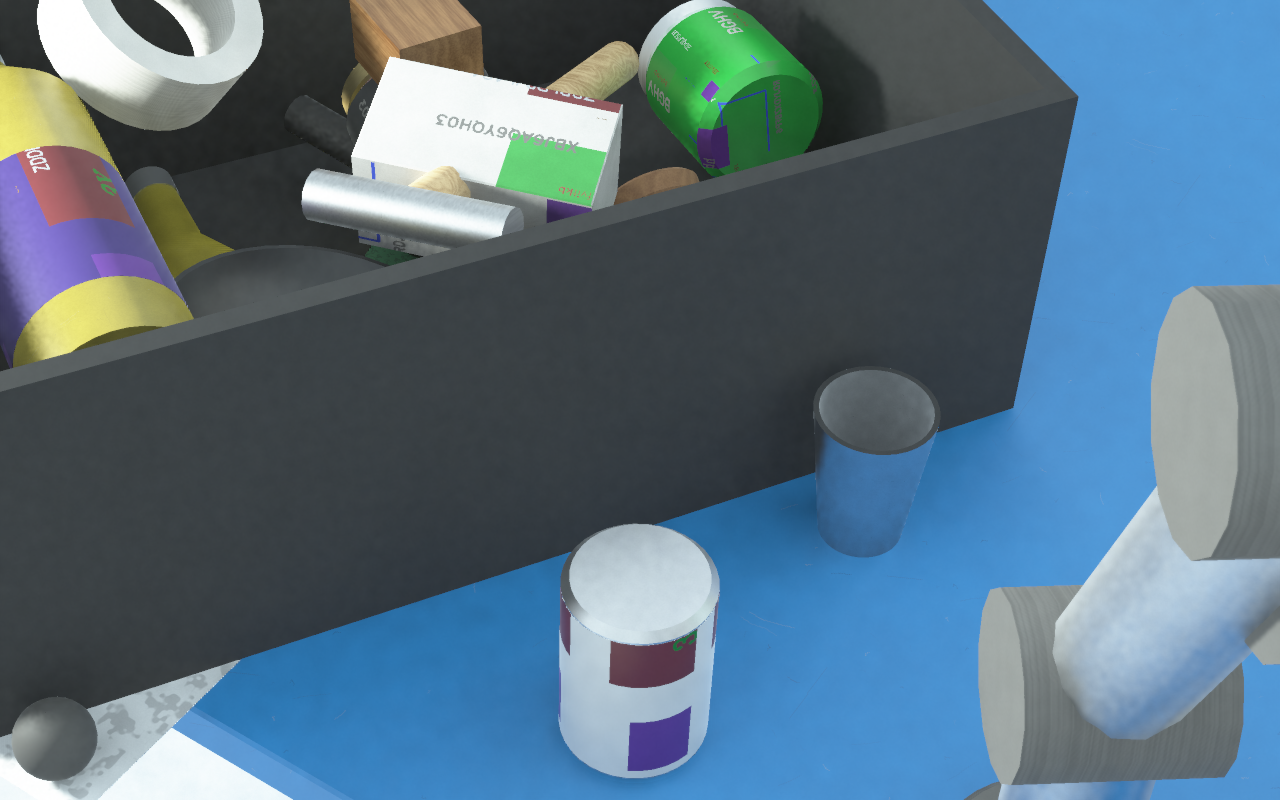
How far is it from the ball near 54,739 over to the hammer near 442,188?
a. 32.6 centimetres
b. 19.0 centimetres
Answer: a
How far is it from the can near 636,649 over to the box near 490,143?
a. 17.0 centimetres
b. 29.0 centimetres
Answer: b
What does the can near 636,649 measure lengthwise?
a. 12.6 centimetres
b. 2.7 centimetres
c. 5.8 centimetres
d. 1.2 centimetres
Answer: a
If you measured the box near 490,143 with a tape, what would you get along its longest side?
a. 3.8 centimetres
b. 7.1 centimetres
c. 13.6 centimetres
Answer: c
Do you know how wide the can near 636,649 is?
a. 7.2 centimetres
b. 10.9 centimetres
Answer: a
Camera distance of the ball near 54,739?
a. 490.9 centimetres
b. 174.4 centimetres
c. 292.6 centimetres
d. 103.9 centimetres
Answer: d
